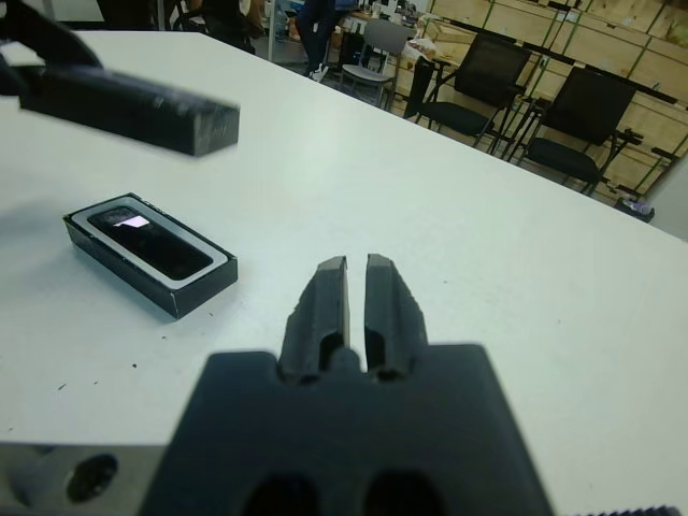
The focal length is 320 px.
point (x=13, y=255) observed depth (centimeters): 20.3
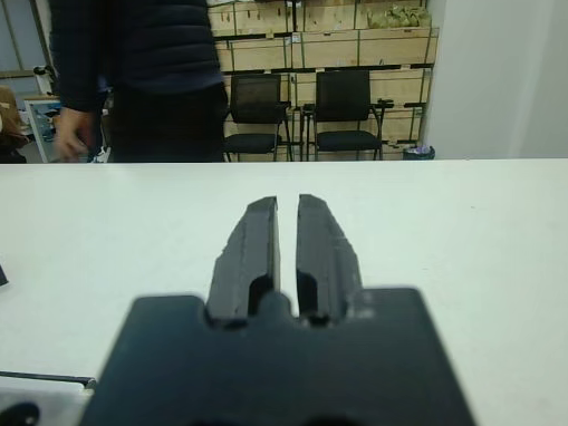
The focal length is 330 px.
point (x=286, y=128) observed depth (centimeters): 259.4
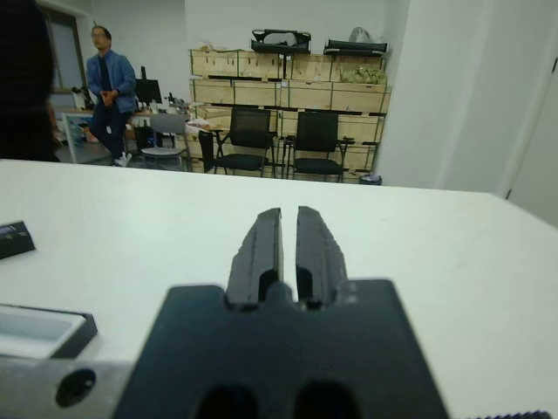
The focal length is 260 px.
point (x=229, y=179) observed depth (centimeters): 66.6
